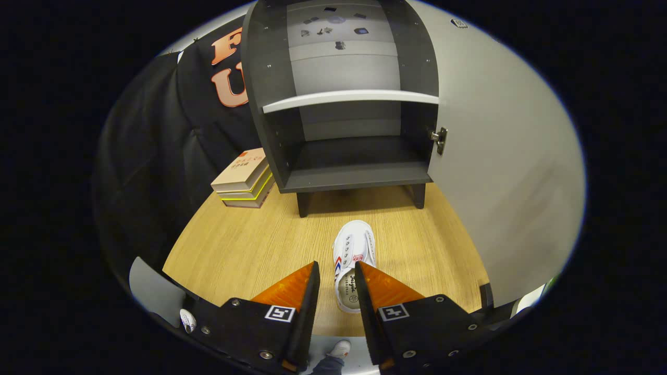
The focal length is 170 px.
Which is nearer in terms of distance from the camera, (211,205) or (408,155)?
(408,155)

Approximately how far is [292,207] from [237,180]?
0.564 ft

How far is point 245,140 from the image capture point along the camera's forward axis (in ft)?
2.35

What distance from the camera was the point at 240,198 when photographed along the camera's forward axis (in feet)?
1.42

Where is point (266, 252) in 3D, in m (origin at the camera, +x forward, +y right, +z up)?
(0.326, -0.155, -0.143)

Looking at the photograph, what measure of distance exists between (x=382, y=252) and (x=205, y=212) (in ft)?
1.93

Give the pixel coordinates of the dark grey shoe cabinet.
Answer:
(359, 177)

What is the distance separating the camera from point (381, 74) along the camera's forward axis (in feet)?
1.30

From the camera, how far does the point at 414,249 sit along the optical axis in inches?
11.52

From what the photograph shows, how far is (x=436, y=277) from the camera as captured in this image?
0.761 ft

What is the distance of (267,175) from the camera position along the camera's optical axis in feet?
1.57

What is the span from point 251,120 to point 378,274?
2.684 ft

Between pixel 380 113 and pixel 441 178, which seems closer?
pixel 441 178

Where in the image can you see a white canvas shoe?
[354, 245]

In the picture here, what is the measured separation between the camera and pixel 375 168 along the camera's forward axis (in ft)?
1.18

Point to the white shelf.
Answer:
(348,98)

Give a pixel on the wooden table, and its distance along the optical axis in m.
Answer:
(245,250), 0.334 m

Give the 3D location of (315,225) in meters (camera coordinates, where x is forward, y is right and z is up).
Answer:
(0.375, -0.051, -0.081)

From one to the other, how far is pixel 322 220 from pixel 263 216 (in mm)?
165

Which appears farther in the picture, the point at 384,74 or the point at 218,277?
the point at 384,74

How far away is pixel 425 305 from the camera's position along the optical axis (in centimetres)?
6.3
